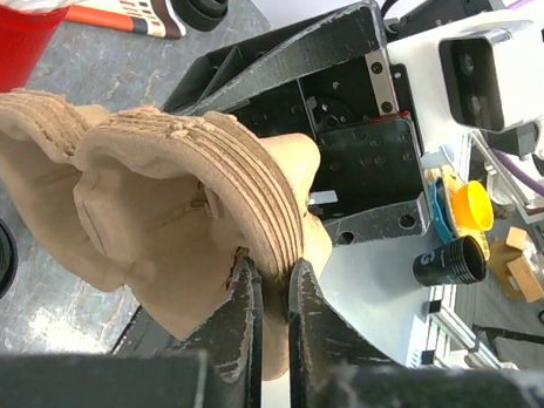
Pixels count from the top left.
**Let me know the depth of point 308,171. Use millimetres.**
Estimated at 172 mm.

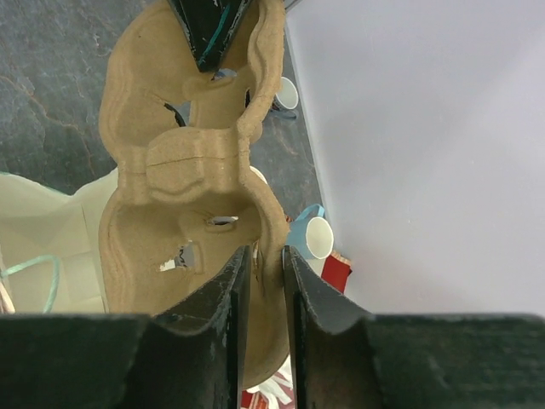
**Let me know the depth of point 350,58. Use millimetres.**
Estimated at 776 mm.

